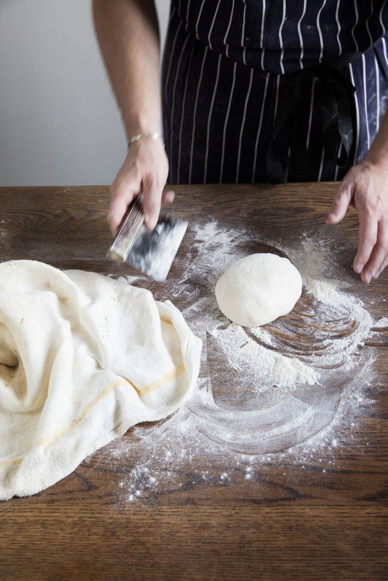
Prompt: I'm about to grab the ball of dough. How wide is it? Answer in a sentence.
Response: The estimated width of the ball of dough is 0.133 m.

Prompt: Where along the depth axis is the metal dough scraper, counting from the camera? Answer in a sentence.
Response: In camera coordinates, the metal dough scraper has a depth of 1.005 m.

